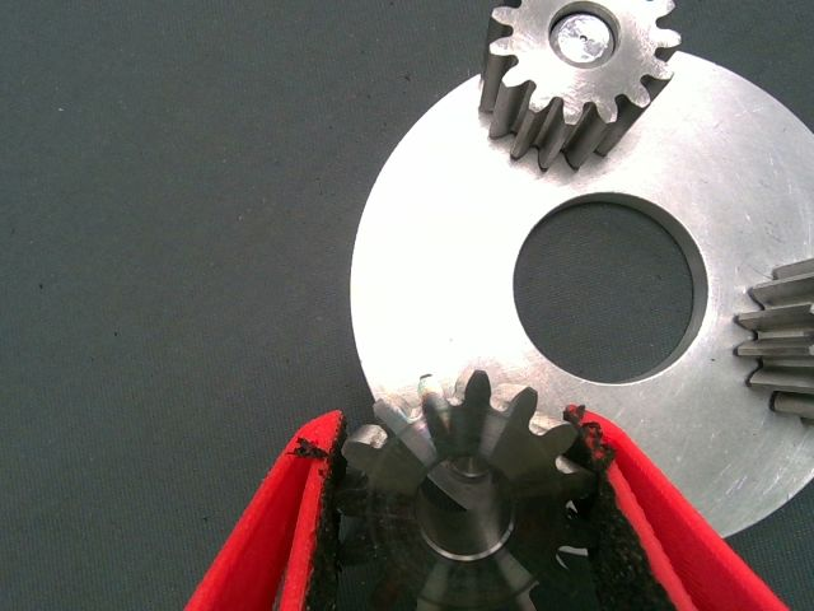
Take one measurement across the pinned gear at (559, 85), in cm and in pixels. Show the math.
Actual span ≈ 4.3 cm
Edges: (482, 85), (664, 85)
Span in the image = 664 − 482 = 182 px
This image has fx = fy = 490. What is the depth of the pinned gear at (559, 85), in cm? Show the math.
Depth = focal length × actual span ÷ span in the image = 490 × 4.3 ÷ 182 = 11.6 cm
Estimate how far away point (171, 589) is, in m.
0.125
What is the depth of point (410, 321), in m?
0.131
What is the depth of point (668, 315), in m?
0.135
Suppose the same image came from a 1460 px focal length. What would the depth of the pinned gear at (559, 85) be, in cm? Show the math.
Depth = focal length × actual span ÷ span in the image = 1460 × 4.3 ÷ 182 = 34.5 cm
